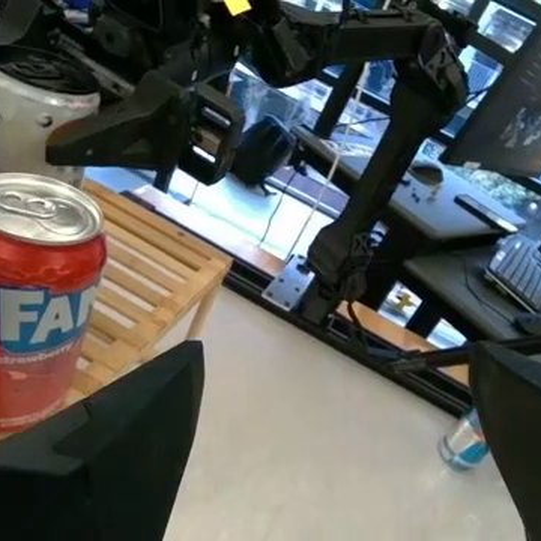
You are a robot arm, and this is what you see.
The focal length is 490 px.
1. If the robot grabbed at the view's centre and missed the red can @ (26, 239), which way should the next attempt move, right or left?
Left
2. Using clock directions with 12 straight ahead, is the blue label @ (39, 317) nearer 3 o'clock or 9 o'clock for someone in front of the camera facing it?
3 o'clock
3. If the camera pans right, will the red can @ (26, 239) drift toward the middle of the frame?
No
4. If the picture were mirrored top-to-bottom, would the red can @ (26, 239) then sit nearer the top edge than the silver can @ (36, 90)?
Yes
